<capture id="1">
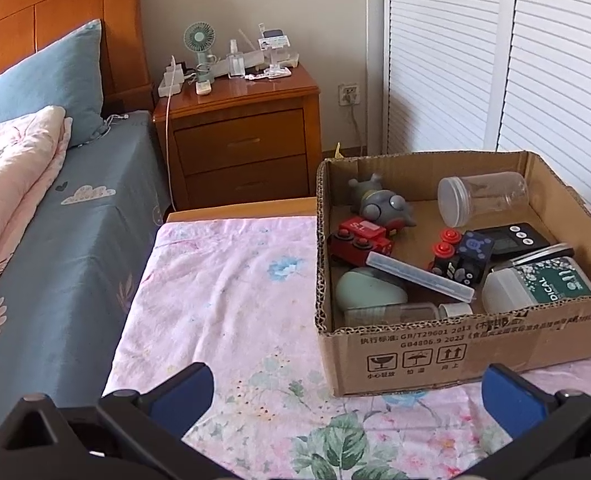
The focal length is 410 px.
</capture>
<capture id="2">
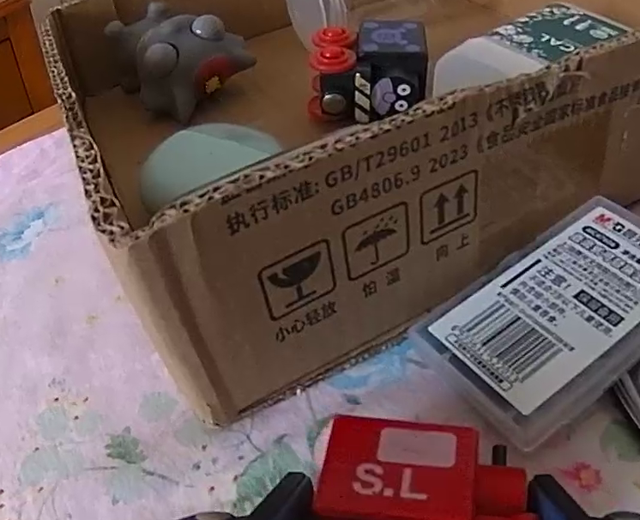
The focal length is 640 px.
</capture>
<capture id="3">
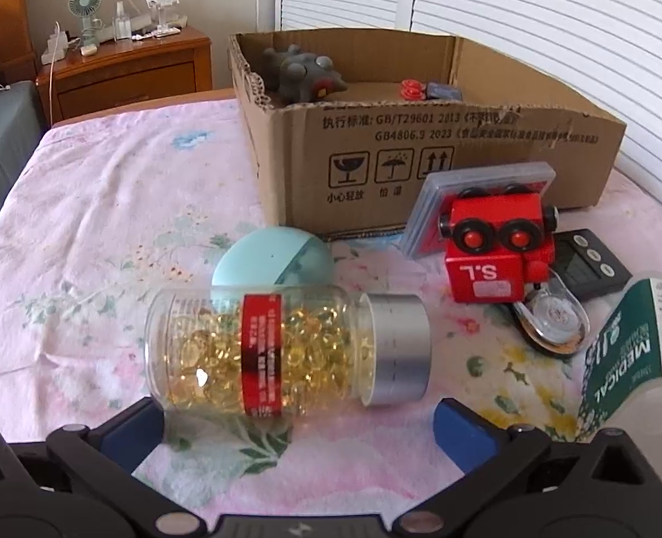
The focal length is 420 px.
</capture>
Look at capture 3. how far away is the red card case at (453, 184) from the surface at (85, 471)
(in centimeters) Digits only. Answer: 17.5
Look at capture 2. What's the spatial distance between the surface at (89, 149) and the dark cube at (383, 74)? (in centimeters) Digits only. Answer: 13.1
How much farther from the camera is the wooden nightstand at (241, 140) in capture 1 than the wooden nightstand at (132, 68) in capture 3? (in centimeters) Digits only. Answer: 27.9
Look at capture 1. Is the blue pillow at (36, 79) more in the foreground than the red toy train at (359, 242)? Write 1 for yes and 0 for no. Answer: 0
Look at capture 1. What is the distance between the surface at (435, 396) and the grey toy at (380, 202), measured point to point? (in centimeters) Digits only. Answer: 19.5
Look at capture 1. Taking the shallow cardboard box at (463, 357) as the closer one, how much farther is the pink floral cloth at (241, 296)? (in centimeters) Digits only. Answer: 13.3
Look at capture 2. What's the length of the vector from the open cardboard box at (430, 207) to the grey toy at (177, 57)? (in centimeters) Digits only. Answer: 17.0
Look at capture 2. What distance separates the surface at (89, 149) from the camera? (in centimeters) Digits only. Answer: 16.6
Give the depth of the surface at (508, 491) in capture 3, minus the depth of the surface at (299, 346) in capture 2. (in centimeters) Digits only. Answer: -11.3
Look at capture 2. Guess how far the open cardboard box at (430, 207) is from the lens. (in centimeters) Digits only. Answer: 17.4
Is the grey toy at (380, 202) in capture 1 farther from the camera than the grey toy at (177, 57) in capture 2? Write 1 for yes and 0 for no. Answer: 1
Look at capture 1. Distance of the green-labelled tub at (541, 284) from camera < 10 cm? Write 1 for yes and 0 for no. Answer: 0
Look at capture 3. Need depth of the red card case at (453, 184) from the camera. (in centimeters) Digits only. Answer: 18.1
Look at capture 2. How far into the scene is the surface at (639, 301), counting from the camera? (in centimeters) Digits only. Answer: 17.1
